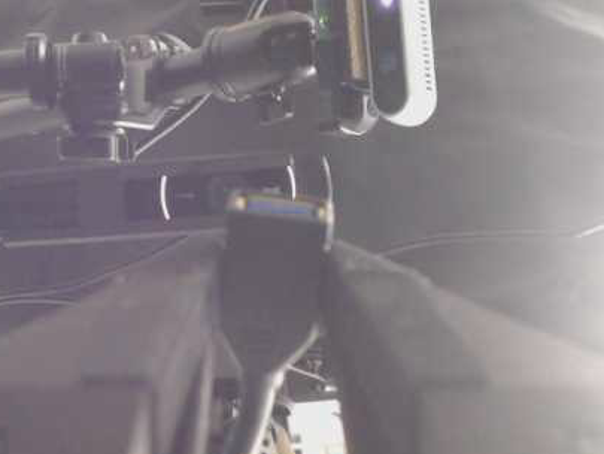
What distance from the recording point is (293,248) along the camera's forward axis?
162 mm

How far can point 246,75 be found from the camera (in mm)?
500

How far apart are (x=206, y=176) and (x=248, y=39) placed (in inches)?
3.69

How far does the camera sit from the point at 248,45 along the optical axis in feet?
1.620

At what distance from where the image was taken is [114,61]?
0.494 metres

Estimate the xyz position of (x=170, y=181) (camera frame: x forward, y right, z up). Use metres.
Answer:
(0.439, -0.061, 0.021)

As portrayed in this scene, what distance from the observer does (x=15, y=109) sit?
60.7 centimetres

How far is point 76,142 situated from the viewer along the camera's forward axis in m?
0.499

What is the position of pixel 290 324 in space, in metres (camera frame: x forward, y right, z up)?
(0.164, -0.002, -0.017)

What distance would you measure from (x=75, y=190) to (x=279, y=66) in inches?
4.94

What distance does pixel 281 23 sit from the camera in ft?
1.596

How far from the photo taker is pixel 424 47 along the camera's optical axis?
0.458 m

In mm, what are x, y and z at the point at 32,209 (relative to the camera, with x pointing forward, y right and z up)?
(441, -128, 8)

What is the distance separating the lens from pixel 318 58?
1.535ft

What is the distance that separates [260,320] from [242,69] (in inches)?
13.77

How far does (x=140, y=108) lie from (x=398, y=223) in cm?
22.6
